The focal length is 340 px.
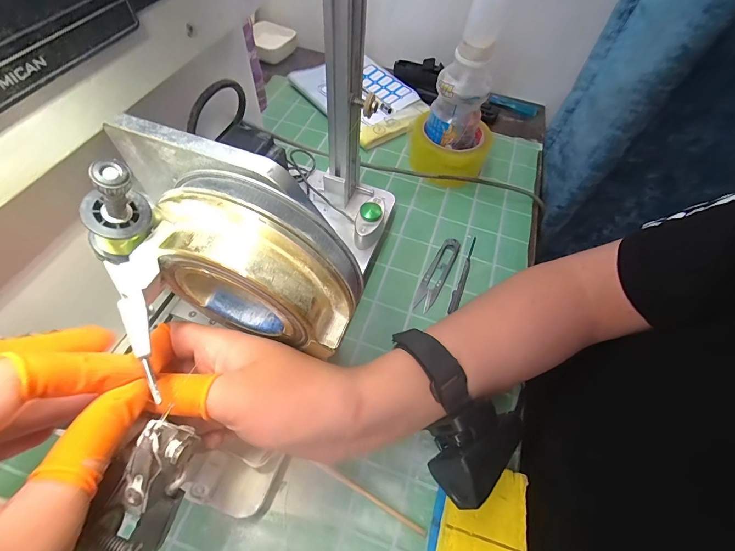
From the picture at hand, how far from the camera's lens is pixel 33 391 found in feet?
0.42

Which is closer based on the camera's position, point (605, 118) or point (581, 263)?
point (581, 263)

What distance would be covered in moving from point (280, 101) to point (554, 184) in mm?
465

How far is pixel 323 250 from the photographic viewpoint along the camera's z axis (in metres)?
0.16

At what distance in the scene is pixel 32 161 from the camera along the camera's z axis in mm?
163

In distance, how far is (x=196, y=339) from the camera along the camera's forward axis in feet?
0.66

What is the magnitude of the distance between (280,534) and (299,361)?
0.511 ft

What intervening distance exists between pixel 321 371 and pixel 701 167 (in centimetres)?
63.2

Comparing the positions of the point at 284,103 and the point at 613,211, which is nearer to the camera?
the point at 284,103

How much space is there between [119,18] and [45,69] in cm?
4.9

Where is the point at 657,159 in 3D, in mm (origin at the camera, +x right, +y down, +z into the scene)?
(439, -176, 514)

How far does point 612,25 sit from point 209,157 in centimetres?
48.5

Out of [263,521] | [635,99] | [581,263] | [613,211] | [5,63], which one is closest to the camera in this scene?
[5,63]

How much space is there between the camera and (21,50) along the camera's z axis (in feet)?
0.47

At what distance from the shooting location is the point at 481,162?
0.44m

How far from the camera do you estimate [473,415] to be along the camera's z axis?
0.698 feet

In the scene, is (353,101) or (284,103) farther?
(284,103)

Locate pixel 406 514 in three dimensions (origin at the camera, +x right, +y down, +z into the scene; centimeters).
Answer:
(3.0, 18.5, 26.3)

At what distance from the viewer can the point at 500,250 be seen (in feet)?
1.33

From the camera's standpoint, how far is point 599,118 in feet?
1.45

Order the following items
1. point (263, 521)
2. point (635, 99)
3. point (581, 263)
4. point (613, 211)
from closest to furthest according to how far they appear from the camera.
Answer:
point (263, 521), point (581, 263), point (635, 99), point (613, 211)

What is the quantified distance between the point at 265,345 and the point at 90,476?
88mm

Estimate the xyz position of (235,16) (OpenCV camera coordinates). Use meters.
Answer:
(-0.104, -0.204, 0.268)
